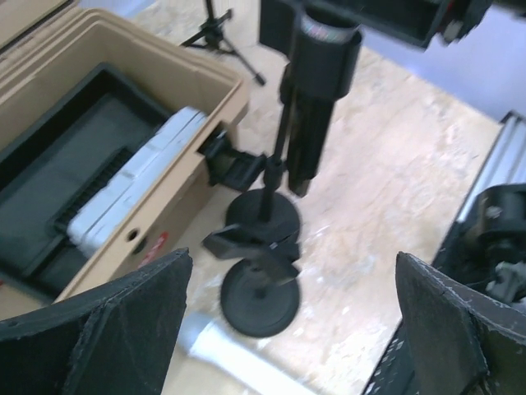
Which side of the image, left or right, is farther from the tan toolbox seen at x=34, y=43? right
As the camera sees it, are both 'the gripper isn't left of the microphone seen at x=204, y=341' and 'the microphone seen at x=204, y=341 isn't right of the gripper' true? yes
